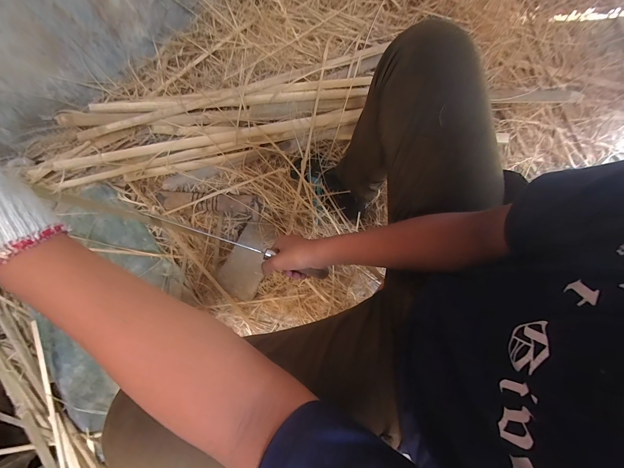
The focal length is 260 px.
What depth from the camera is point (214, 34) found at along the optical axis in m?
0.68

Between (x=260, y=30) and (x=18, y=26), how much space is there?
1.719 feet

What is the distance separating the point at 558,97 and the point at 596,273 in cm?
70.8

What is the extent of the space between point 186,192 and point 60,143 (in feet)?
1.46

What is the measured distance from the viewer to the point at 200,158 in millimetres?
710

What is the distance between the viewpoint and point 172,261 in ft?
2.32

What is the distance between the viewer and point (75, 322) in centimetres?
18.2

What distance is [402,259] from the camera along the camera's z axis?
0.38 metres

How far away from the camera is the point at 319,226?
2.233 feet

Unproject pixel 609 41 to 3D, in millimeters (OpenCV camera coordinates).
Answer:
(955, -618, 848)

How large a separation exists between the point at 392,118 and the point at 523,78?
2.433ft

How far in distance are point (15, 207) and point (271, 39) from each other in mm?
697

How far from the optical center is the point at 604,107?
806 mm

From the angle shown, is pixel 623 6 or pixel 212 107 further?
pixel 623 6

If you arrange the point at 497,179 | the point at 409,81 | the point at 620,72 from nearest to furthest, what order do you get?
the point at 409,81 → the point at 497,179 → the point at 620,72

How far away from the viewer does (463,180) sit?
378 mm

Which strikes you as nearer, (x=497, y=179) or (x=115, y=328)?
(x=115, y=328)

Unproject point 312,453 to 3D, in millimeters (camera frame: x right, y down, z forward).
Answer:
(0, 147, 177)

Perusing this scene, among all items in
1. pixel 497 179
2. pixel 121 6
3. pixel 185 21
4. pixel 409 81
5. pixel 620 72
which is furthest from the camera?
pixel 620 72

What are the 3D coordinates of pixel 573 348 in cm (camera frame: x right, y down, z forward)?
(17.1, 7.5, 17.3)

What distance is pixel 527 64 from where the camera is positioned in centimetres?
81.5

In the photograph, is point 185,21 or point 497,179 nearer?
point 497,179

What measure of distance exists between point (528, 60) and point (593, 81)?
0.21m
